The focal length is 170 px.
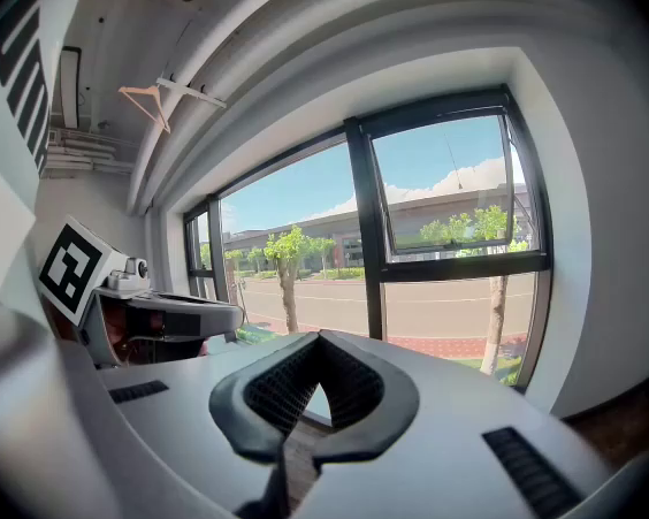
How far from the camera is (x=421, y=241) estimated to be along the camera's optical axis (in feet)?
2.74

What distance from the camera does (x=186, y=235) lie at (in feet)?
6.53

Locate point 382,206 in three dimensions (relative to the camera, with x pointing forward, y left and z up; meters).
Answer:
(0.858, -0.305, 0.274)

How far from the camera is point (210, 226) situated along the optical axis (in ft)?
5.23

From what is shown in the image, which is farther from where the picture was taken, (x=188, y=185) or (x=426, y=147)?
(x=188, y=185)

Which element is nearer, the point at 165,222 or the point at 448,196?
the point at 448,196

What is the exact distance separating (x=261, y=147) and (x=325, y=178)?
47.8 centimetres

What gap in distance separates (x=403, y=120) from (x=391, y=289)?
3.028 feet

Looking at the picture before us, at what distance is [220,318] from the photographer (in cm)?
13.2

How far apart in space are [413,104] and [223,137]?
1.23 meters

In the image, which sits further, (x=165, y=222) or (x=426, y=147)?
(x=165, y=222)

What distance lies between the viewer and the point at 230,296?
177.9 centimetres

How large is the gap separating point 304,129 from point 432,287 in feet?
3.77

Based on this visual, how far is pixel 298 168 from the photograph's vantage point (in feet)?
3.73

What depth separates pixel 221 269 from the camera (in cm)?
167.9

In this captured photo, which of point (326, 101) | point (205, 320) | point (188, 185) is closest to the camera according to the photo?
point (205, 320)

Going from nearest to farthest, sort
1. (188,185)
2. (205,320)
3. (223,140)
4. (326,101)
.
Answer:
(205,320) → (326,101) → (223,140) → (188,185)

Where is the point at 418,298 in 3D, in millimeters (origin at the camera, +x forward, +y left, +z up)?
(888, -515, -220)

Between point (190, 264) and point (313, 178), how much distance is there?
2.10 meters

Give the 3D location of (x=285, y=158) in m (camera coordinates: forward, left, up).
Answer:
(1.098, 0.274, 0.716)

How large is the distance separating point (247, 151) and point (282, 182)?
33.8 centimetres

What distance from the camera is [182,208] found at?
5.809 ft

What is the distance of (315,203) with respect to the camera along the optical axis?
110.5cm
